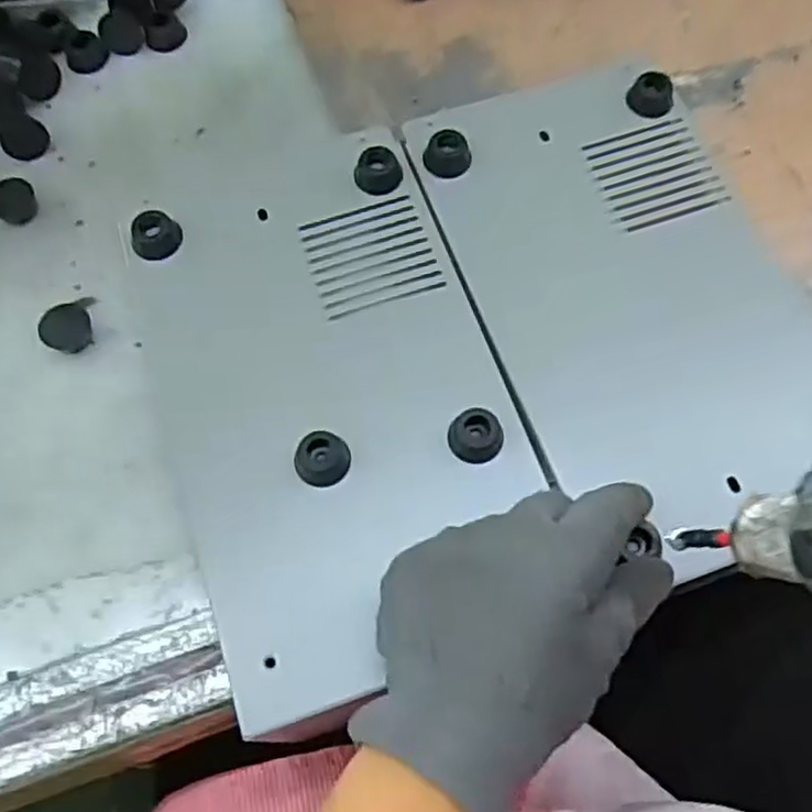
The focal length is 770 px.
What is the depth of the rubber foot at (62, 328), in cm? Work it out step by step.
Edge pixels: (37, 326), (92, 326)
Actual size ≈ 2.8 cm
Size in pixels = 92 - 37 = 55 px
Depth = focal length × actual size / size in pixels = 770 × 2.8 / 55 = 39.2 cm
